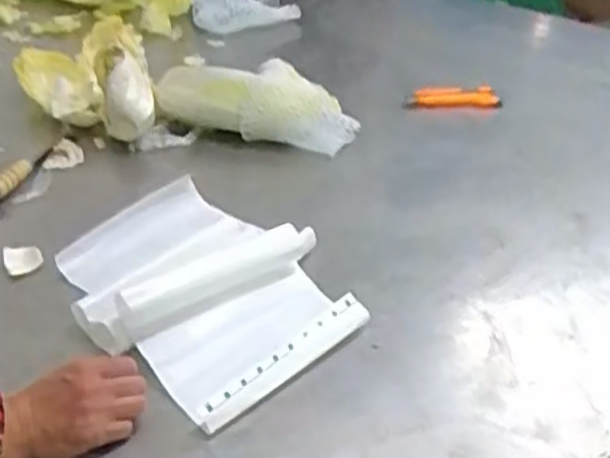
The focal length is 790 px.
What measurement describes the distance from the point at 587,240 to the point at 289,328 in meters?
0.379

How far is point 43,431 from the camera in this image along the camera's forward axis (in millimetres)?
684

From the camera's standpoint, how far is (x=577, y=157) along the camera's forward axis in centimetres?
109.3

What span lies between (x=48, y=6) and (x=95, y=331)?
1237 mm

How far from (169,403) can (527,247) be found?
0.437 meters

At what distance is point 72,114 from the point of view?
1196 millimetres

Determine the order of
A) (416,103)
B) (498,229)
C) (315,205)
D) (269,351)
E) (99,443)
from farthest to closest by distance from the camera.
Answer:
(416,103) → (315,205) → (498,229) → (269,351) → (99,443)

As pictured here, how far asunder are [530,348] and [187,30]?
0.863 m

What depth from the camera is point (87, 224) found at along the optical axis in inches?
37.54

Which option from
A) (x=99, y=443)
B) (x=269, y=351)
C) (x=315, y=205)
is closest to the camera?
(x=99, y=443)

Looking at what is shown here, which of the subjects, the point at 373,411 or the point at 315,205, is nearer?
the point at 373,411

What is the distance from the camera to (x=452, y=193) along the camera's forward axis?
1.015 m

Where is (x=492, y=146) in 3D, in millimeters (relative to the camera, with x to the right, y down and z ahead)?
(268, -118, 1142)

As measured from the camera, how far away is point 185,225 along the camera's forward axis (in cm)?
96.5

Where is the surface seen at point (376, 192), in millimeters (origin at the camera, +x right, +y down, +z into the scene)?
(95, -49, 1058)

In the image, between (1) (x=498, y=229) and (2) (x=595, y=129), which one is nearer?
(1) (x=498, y=229)

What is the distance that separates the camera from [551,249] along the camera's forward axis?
90.2 cm

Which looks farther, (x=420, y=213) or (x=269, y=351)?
(x=420, y=213)

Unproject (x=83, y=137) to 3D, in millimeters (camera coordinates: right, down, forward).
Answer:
(-347, -144, 1224)

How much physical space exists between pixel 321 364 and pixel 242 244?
0.537ft

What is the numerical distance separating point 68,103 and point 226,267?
55.0 centimetres

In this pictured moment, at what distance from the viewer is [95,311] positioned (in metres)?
0.778

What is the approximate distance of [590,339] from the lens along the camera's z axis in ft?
2.610
